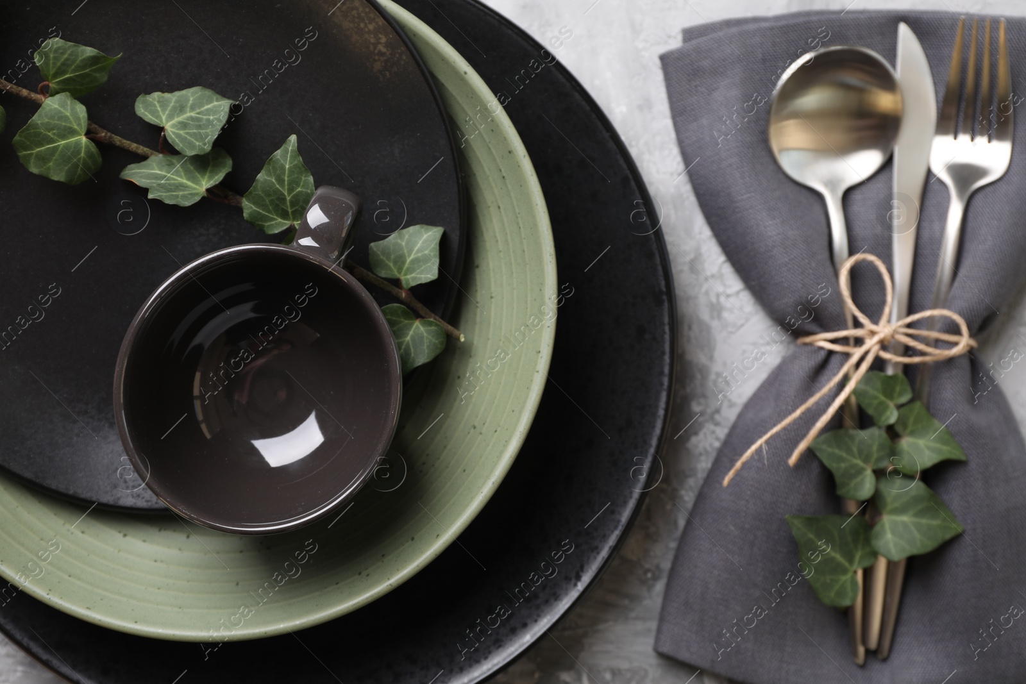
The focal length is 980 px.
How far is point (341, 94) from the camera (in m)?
0.28
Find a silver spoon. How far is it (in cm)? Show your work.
Pixel: (836, 159)
Edges: (831, 51), (862, 661)
Span in pixels = √((862 - 831)² + (661 - 51)²) = 611 px
True span ≈ 20.3 cm
Depth = focal length × true span / span in pixels = 980 × 20.3 / 611 = 32.6 cm
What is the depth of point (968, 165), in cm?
32.0
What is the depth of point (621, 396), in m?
0.30
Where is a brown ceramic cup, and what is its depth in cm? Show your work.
Pixel: (261, 381)
Edges: (194, 519), (351, 193)
Span in pixels = √((351 - 194)² + (519 - 193)²) = 362 px
True span ≈ 10.7 cm
Depth = focal length × true span / span in pixels = 980 × 10.7 / 362 = 29.0 cm
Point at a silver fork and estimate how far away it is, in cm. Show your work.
Pixel: (964, 171)
Edges: (882, 658), (989, 22)
Span in pixels = √((989 - 882)² + (658 - 22)²) = 645 px
True span ≈ 21.0 cm
Depth = focal length × true span / span in pixels = 980 × 21.0 / 645 = 31.9 cm
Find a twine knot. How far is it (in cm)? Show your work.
Pixel: (867, 352)
Edges: (723, 479), (945, 309)
Span in pixels = √((945 - 723)² + (479 - 309)²) = 280 px
True span ≈ 8.9 cm
Depth = focal length × true span / span in pixels = 980 × 8.9 / 280 = 31.1 cm
